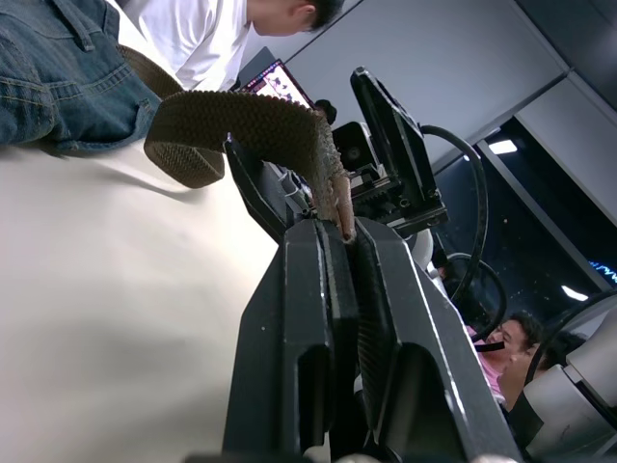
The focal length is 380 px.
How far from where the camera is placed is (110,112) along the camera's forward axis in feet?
0.947

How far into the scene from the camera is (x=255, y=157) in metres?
0.125

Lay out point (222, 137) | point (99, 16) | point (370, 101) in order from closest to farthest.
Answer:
point (222, 137) → point (370, 101) → point (99, 16)

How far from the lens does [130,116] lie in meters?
0.316

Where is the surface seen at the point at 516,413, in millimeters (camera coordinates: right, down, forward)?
(175, 149, 306)

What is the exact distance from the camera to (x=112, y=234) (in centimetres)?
24.3

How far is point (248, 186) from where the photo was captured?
0.451 ft

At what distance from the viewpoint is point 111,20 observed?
0.410 metres

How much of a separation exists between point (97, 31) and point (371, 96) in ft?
0.916

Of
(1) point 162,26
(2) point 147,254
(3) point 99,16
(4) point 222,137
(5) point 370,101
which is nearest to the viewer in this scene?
(4) point 222,137

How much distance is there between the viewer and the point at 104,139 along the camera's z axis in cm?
27.4

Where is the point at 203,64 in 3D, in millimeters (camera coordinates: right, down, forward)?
(-240, -406, 913)

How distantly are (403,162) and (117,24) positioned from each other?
411 millimetres

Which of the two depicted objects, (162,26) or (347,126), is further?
(162,26)

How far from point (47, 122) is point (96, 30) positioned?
6.73 inches

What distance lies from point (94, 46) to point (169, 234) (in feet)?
0.581

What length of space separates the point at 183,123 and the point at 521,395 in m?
0.338

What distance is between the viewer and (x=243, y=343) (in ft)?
0.202

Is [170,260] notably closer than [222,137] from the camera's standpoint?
No

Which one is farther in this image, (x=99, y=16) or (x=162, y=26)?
(x=162, y=26)

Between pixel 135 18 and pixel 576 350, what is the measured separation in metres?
0.941

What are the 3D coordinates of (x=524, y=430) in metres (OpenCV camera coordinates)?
(0.176, 0.157, 0.294)

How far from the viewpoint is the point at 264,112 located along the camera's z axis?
0.118 meters
